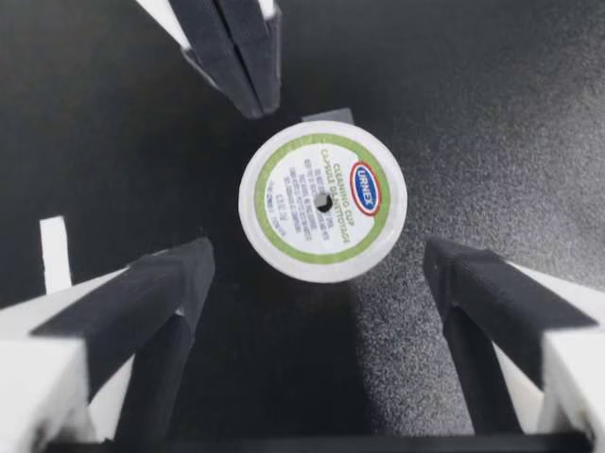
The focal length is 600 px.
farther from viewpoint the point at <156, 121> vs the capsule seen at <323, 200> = point at <156, 121>
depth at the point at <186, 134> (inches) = 9
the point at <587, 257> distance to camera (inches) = 8
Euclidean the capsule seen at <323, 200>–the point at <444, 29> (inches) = 4
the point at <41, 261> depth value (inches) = 8
